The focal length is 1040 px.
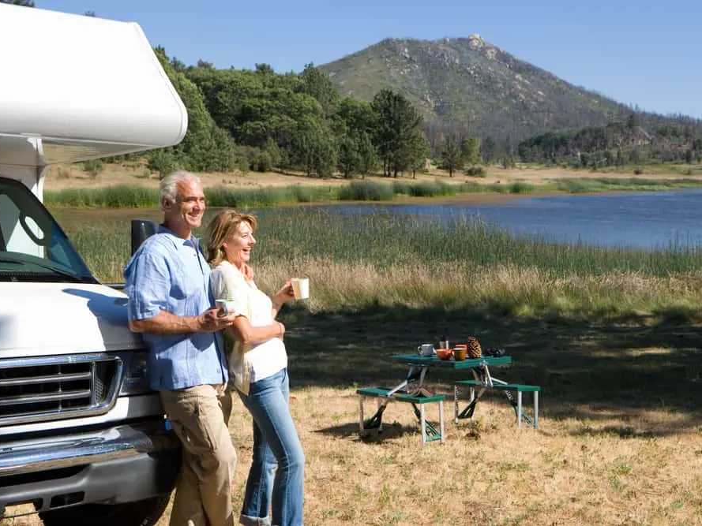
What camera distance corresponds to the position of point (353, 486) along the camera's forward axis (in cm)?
659

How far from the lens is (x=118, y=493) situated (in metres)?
4.35

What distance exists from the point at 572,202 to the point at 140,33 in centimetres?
7013

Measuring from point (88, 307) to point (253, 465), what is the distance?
1226 millimetres

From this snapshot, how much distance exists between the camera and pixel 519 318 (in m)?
15.2

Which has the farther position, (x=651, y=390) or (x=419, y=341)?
(x=419, y=341)

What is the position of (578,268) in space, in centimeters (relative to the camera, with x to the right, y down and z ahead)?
(395, 10, 1799)

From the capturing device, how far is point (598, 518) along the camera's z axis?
19.4ft

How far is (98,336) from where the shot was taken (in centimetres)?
452

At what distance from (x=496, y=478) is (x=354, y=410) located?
242 cm

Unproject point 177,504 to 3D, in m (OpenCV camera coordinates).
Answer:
(-0.79, 1.10, 4.73)

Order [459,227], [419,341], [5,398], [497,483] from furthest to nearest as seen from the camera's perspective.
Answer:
[459,227]
[419,341]
[497,483]
[5,398]

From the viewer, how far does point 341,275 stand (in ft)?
55.9

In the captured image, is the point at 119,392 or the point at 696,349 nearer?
the point at 119,392

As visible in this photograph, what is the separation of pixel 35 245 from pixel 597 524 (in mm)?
3478

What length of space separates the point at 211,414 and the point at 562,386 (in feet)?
20.3

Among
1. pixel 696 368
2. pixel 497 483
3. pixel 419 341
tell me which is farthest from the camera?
pixel 419 341

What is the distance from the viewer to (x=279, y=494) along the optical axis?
494cm

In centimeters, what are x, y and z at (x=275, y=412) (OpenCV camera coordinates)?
(-35, 69, 481)

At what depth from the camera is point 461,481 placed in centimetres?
668

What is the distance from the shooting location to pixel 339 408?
9063 mm

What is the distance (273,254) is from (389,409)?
10.9 m

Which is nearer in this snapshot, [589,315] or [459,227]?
[589,315]
